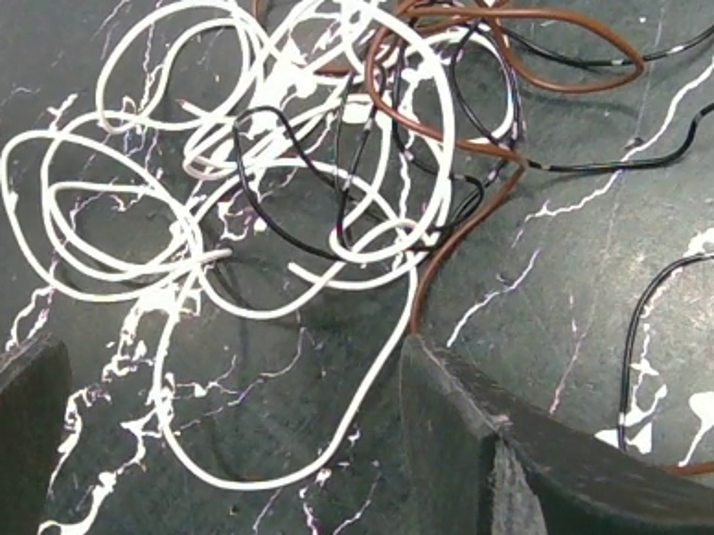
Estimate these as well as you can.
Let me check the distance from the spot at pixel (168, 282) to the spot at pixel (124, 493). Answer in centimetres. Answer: ~6.4 centimetres
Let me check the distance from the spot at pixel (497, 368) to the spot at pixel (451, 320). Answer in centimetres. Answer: ~1.7 centimetres
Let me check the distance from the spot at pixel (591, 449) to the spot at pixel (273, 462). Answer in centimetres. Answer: ~13.8 centimetres
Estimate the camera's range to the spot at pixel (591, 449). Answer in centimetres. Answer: Its depth is about 9.2 centimetres.
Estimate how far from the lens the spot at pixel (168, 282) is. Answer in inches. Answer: 9.4 inches from the camera.
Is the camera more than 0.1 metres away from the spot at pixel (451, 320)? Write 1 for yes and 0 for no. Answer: 1
